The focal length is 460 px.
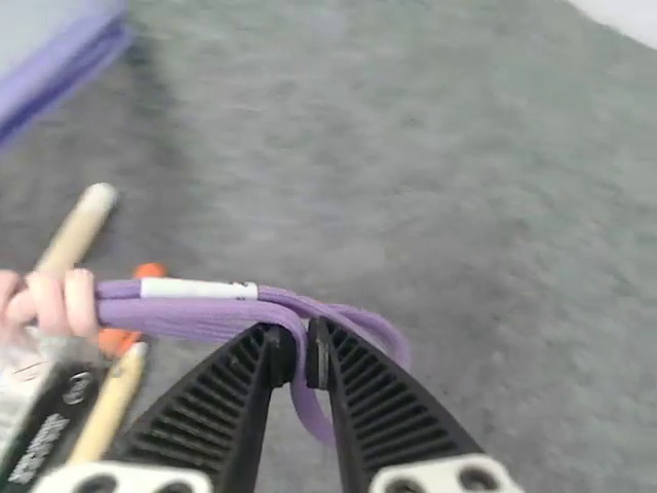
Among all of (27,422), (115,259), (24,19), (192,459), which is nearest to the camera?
(192,459)

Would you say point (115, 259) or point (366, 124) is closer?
point (115, 259)

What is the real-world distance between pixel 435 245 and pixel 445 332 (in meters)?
0.048

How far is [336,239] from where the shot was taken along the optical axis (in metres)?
0.245

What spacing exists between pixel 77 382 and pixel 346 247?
0.135 metres

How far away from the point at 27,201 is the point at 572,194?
0.303m

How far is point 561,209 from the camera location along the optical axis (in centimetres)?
28.9

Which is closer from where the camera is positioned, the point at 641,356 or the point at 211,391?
the point at 211,391

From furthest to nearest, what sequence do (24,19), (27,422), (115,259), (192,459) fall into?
1. (24,19)
2. (115,259)
3. (27,422)
4. (192,459)

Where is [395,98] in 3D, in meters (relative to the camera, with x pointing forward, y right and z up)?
(0.288, 0.036, 0.093)

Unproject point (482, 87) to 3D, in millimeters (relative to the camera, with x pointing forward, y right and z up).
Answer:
(309, 96, 106)

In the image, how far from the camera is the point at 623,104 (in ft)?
1.102

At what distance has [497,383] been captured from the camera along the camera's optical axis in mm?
239

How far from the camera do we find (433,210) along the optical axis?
0.266 meters

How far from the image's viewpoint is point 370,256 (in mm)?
246

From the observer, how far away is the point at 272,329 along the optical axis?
0.400 ft

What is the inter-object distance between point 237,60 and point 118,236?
0.123m

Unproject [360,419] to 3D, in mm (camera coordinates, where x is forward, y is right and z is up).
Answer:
(90, 4, -34)

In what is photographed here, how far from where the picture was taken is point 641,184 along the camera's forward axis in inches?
12.32

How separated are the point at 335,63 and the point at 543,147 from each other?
14.5 centimetres

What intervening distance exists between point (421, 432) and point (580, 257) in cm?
23.5

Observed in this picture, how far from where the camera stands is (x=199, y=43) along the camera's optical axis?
26.6cm

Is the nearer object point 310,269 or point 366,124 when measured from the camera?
point 310,269
